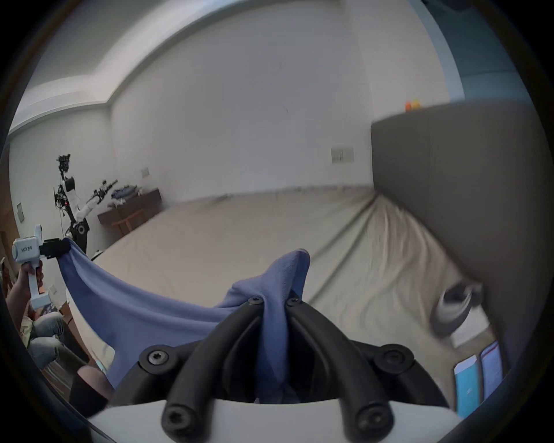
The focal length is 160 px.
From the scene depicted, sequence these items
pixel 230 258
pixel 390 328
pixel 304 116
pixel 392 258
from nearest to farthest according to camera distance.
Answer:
pixel 390 328 < pixel 392 258 < pixel 230 258 < pixel 304 116

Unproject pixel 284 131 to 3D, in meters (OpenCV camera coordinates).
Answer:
(0.056, -0.699, 1.149)

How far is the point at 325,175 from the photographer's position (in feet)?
4.07

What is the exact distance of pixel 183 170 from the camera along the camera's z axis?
57.12 inches

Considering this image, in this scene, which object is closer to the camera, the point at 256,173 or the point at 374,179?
the point at 374,179

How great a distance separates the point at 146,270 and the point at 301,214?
813 mm

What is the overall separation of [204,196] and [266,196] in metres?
0.72

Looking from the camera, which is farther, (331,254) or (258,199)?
(258,199)

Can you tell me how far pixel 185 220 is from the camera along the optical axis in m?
1.07

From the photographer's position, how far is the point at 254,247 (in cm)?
63.9

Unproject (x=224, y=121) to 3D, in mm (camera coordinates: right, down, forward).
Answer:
(-442, -850, 1178)

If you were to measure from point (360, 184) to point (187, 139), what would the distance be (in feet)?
5.28

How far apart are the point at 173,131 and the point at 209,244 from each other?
1.37 metres

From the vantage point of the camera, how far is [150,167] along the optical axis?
150.5cm

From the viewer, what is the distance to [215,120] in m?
1.18

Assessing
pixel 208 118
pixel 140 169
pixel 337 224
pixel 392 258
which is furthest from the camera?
pixel 140 169

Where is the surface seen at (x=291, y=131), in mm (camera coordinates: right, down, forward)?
(110, -698, 1140)

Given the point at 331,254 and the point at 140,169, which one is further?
the point at 140,169

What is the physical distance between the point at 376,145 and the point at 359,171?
266 millimetres

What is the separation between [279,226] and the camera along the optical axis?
0.77 metres

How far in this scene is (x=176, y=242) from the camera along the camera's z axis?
77.2 cm

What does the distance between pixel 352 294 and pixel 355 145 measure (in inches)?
44.67

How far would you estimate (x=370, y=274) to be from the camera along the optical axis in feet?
1.33
